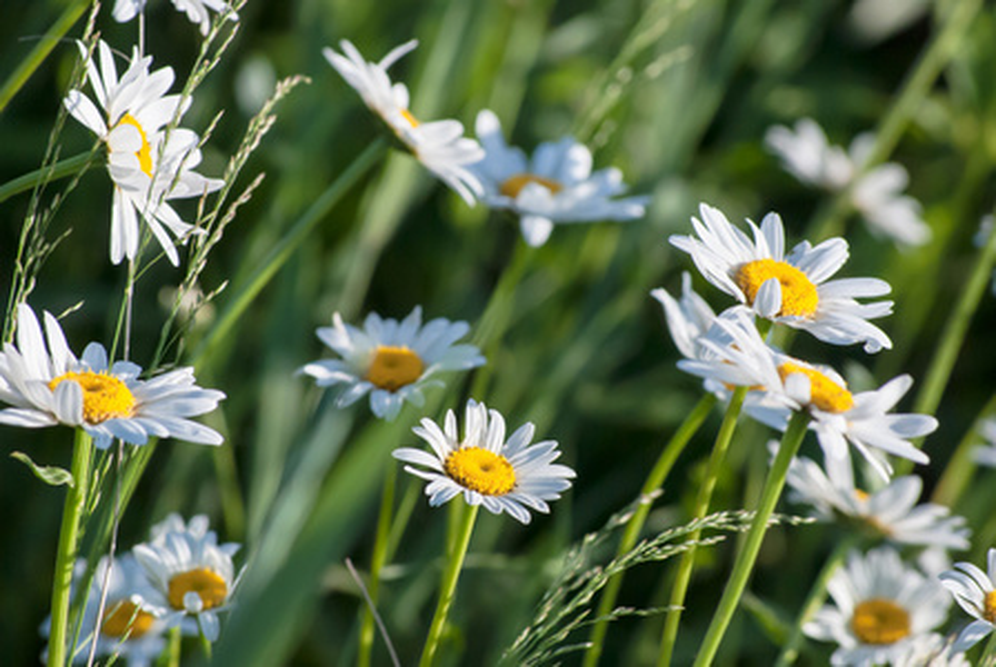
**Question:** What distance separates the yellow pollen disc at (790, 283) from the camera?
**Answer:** around 38.3 cm

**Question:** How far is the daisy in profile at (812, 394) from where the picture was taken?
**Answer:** around 36.5 cm

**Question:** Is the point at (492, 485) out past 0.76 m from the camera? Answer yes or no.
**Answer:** no

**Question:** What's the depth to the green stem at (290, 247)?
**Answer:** around 41.9 cm

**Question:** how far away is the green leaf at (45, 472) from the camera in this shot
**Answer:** around 34.1 cm

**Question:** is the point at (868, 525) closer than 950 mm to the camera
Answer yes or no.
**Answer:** yes

